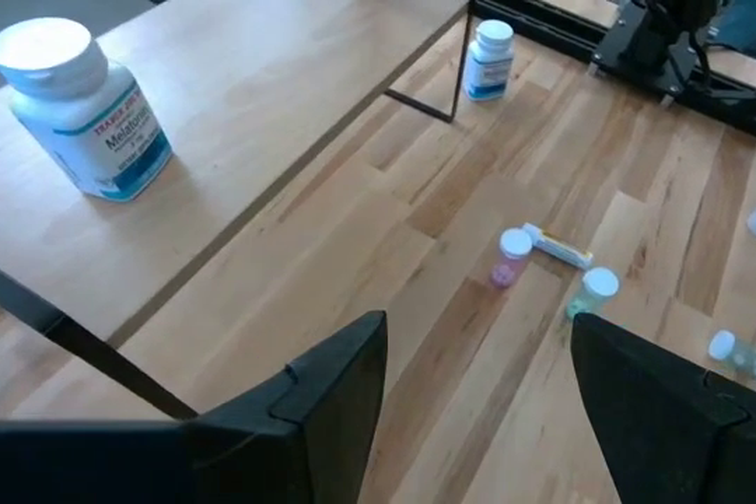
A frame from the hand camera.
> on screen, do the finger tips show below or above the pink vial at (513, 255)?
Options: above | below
below
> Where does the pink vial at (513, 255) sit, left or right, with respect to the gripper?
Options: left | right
right
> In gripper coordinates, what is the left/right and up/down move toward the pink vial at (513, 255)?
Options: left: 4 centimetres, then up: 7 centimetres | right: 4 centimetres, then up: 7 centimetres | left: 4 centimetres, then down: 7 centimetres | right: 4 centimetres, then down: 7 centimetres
right: 4 centimetres, then down: 7 centimetres
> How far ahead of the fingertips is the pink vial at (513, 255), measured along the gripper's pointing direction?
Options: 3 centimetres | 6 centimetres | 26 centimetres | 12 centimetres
26 centimetres
